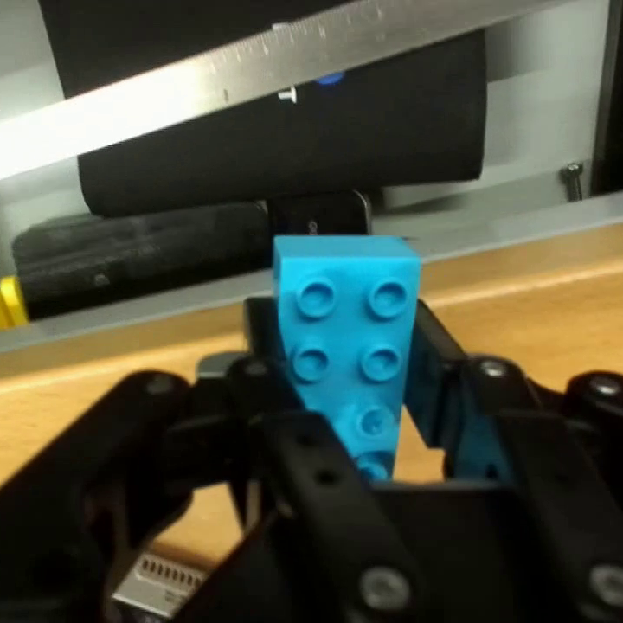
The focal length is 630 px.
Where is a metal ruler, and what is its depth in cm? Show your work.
Pixel: (189, 86)
Opposite edges: (246, 37), (264, 95)
Span in pixels = sqrt((264 - 246)**2 + (95 - 37)**2) = 61 px
True span ~ 2.7 cm
Depth = focal length * true span / span in pixels = 630 * 2.7 / 61 = 27.9 cm
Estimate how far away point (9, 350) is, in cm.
27.5
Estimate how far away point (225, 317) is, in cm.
24.1
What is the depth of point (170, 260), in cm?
34.7
